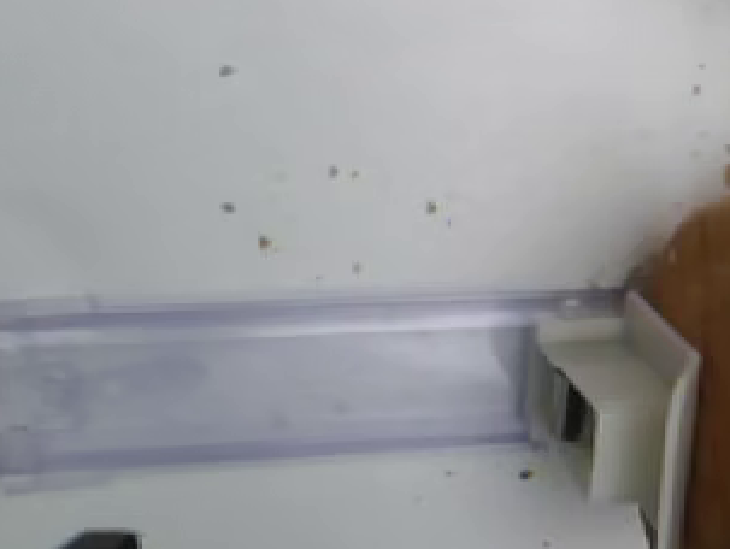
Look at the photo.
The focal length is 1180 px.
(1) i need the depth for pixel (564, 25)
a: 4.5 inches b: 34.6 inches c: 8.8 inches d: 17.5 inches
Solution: c
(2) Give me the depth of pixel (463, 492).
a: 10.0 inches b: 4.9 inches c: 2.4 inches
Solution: a
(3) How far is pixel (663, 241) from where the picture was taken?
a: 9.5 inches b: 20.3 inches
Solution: a
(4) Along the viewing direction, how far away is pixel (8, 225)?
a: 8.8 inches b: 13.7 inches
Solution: a
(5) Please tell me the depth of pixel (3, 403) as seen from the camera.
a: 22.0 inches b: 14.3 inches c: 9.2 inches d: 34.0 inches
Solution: c
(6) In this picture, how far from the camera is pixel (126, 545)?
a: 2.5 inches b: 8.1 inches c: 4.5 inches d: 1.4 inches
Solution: c
